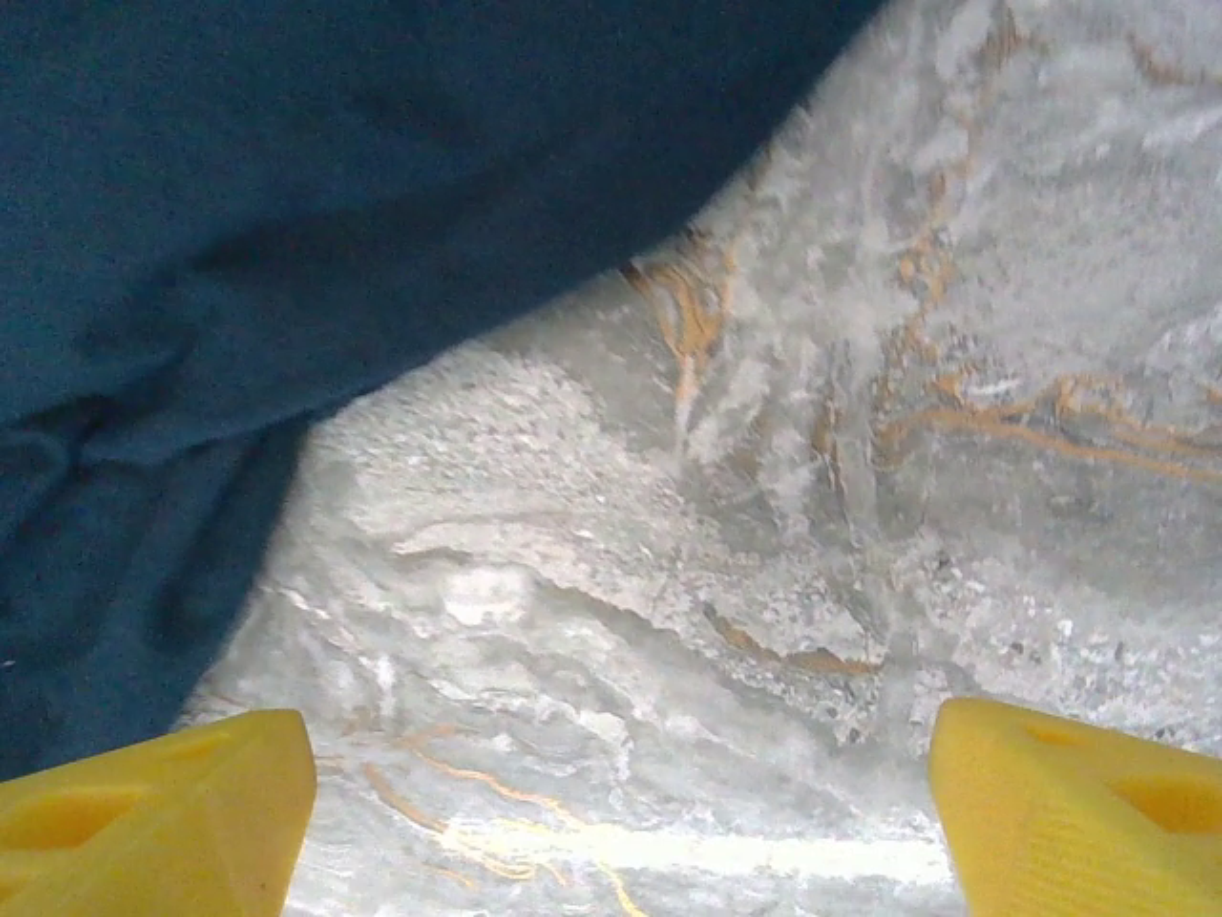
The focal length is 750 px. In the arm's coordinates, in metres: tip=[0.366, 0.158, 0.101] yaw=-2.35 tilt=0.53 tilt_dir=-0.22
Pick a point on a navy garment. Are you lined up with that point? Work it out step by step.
Navy garment: at (270, 201)
Going straight down, the gripper lands at: (723, 612)
Gap right in the image ≈ -0.093 m
Gap up in the image ≈ 0.094 m
Image right, in the arm's axes = (cos(yaw), sin(yaw)) = (cos(-2.35), sin(-2.35)) = (-0.703, -0.711)
Image up, in the arm's axes = (-sin(yaw), cos(yaw)) = (0.711, -0.703)
Move = gap right × image right + gap up × image up = -0.093 × (-0.703, -0.711) + 0.094 × (0.711, -0.703) = (0.132, 0.000) m
Target = tip + move = (0.366, 0.158) + (0.132, 0.000) = (0.498, 0.158) m
Length of the move = √(0.132² + 0.000²) = 0.132 m
Lined up (within 0.02 m)? 0.132 ≥ 0.02, so no
